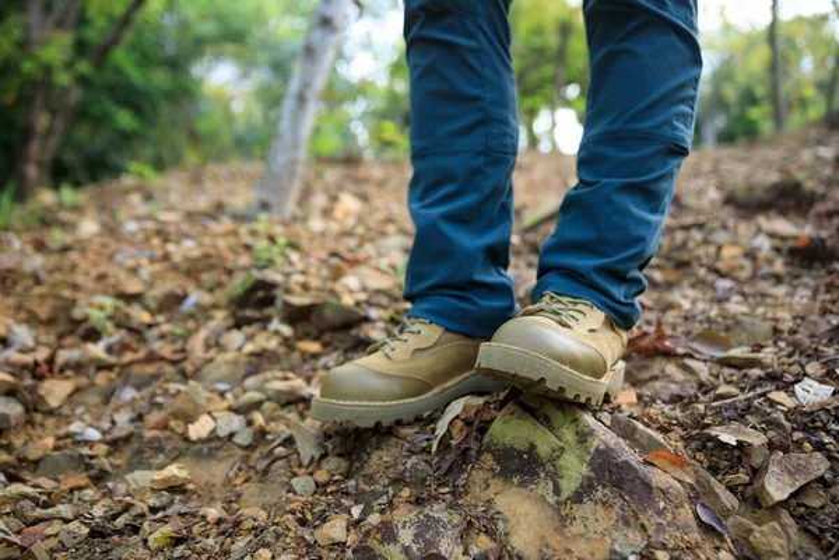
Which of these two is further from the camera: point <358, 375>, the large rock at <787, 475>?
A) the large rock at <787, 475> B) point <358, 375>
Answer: B
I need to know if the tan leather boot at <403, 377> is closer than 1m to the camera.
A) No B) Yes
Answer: B
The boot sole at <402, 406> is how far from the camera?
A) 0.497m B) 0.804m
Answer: B
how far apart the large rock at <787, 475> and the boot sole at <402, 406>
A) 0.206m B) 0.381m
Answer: B
